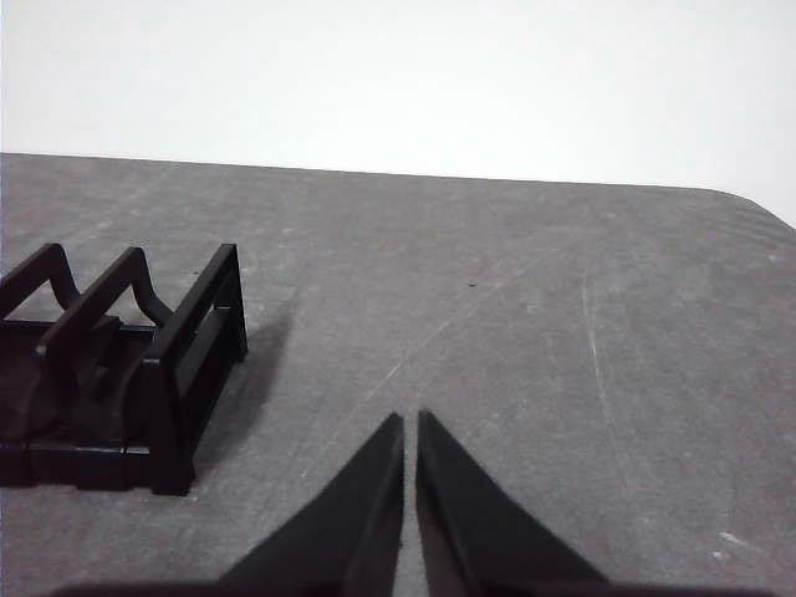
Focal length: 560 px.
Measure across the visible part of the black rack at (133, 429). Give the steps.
Physical size: about 12.6 cm
Opposite edges: (123, 253), (123, 488)
Apparent size = 488 - 253 = 235 px
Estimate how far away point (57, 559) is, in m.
0.235
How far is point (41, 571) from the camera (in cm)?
23.0
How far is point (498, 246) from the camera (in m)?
0.541
